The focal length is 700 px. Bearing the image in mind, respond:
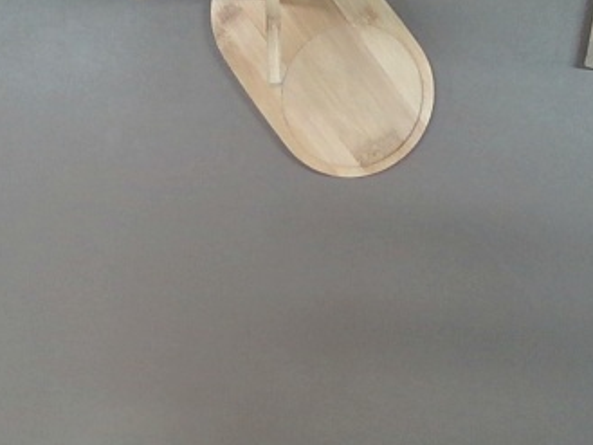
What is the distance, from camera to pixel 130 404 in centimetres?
64.1

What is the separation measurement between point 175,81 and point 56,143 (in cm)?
11.8

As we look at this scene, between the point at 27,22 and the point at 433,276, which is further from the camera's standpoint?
the point at 433,276

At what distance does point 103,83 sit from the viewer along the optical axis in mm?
596

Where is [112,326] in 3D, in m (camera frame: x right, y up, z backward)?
(-0.170, -0.097, -0.628)

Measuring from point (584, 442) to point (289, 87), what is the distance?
434 millimetres

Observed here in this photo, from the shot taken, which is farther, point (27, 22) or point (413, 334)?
point (413, 334)

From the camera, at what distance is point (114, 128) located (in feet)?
1.975

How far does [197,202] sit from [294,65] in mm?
144

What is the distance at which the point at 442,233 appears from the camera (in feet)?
2.105

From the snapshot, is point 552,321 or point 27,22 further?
point 552,321

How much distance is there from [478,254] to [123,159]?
0.328m

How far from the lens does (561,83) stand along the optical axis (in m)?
0.630

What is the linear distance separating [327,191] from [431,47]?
0.150 meters

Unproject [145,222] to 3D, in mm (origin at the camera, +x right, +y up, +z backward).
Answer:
(-136, 0, -617)

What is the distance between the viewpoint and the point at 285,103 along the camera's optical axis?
60.4 cm

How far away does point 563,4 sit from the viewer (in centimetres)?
62.0

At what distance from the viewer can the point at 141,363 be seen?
63.6 centimetres

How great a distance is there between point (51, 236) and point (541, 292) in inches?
17.58

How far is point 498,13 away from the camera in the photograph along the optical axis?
0.617 metres

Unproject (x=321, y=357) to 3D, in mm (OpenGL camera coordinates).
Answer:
(22, -125, -650)
